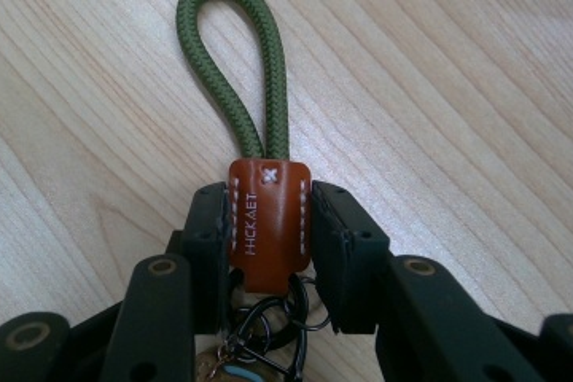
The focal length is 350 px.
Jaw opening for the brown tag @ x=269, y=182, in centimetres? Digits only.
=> 2.0
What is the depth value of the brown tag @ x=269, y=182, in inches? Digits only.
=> 3.4
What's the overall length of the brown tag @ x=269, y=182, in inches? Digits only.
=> 1.3
